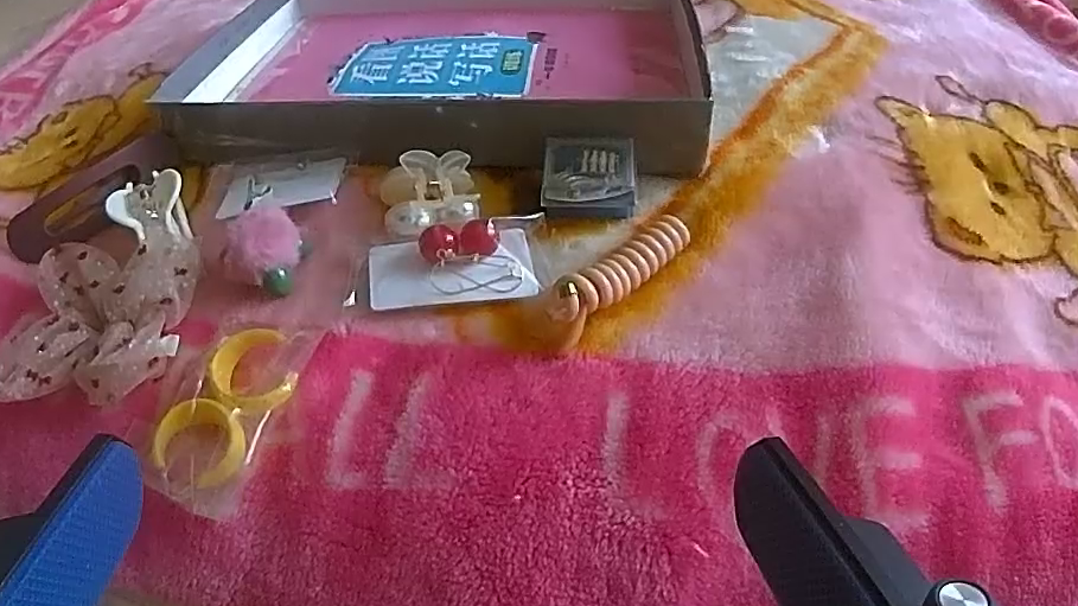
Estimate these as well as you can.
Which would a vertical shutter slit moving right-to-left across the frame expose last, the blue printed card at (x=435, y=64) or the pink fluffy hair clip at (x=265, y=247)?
the pink fluffy hair clip
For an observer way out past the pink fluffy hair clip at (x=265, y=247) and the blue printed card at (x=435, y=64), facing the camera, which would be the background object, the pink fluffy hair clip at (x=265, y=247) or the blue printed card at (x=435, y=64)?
the pink fluffy hair clip
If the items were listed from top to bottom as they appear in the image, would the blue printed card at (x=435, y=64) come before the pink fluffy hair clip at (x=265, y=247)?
yes
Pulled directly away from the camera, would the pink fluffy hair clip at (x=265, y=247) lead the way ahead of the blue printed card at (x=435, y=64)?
no
